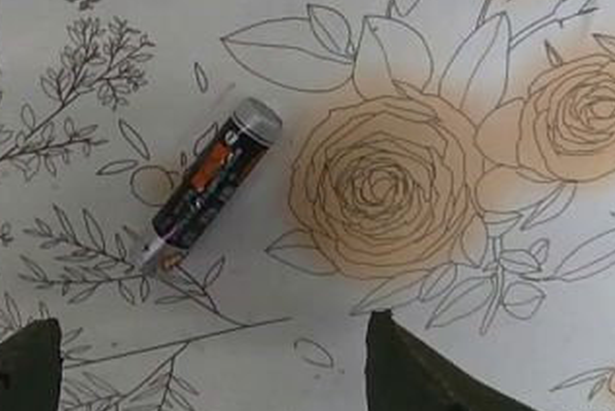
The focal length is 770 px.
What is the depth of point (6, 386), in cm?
11.2
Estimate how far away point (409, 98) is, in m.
0.149
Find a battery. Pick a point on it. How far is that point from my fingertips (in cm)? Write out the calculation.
Where the fingertips would meet: pixel (213, 341), depth ~ 14.9 cm
Battery: pixel (248, 135), depth ~ 14.6 cm
Forward = object depth - fingertip depth = 14.6 - 14.9 = -0.3 cm
Right of the fingertips ~ 0.7 cm
Down from the fingertips ~ -3.9 cm
Total distance = sqrt(forward**2 + right**2 + down**2) = sqrt((-0.3)**2 + 0.7**2 + (-3.9)**2) = 4.0 cm
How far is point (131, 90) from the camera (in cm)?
15.2
